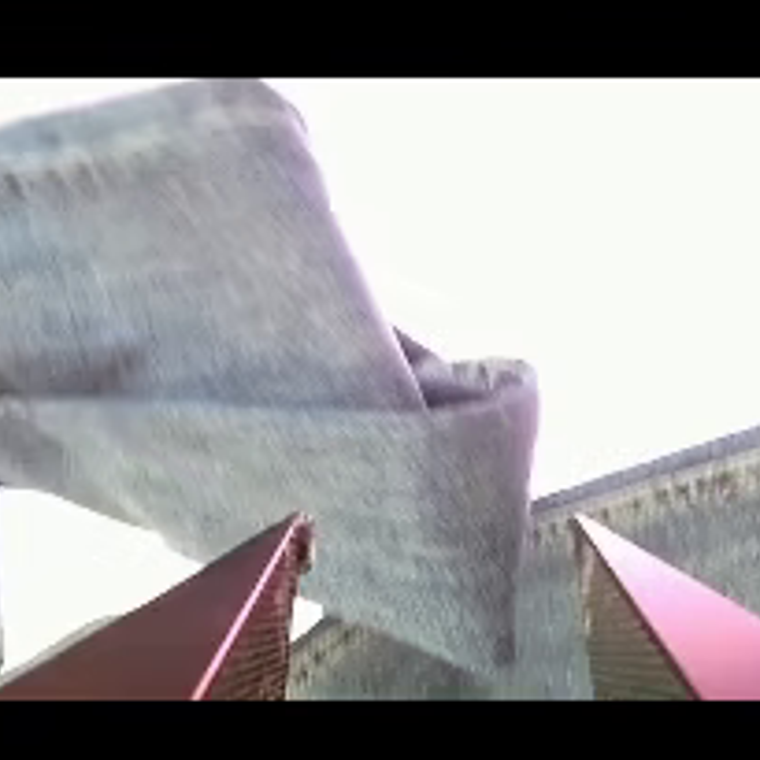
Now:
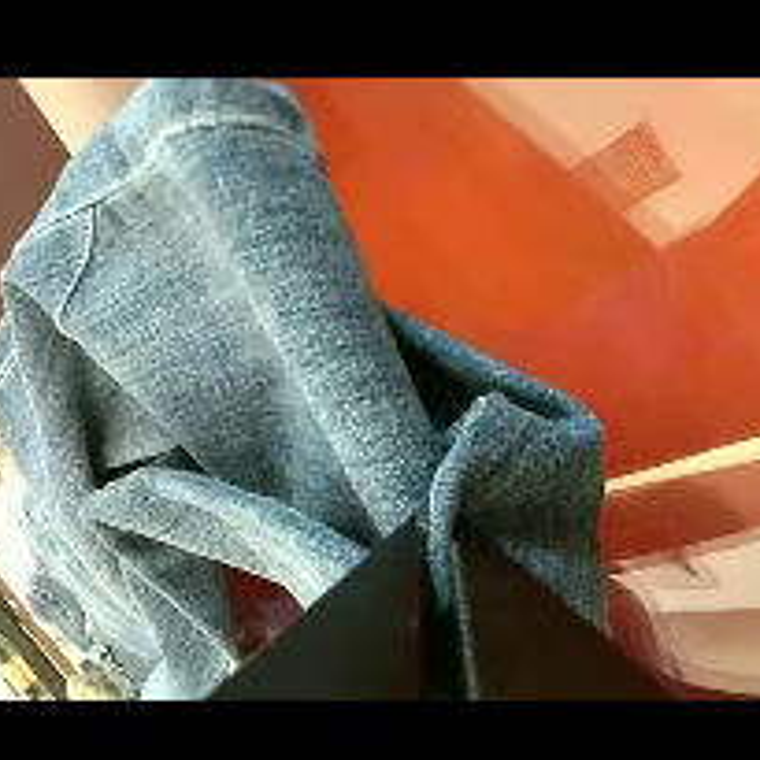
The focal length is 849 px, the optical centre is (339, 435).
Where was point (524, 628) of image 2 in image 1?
on the gripper
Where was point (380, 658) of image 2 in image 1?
on the gripper
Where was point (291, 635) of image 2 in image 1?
on the gripper
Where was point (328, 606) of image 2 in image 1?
on the gripper
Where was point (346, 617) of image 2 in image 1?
on the gripper
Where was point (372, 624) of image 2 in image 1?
on the gripper
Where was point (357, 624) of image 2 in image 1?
on the gripper
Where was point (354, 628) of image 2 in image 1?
on the gripper
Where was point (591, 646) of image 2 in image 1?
on the gripper
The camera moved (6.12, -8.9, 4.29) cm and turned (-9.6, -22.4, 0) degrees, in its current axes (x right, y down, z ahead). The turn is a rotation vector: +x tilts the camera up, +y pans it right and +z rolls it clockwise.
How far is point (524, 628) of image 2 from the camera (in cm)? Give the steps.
In image 1: it moves with the camera, so can't triangulate
Depth by eye ≈ 11.5 cm
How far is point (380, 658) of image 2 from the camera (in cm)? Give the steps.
In image 1: it moves with the camera, so can't triangulate
Depth by eye ≈ 10.8 cm
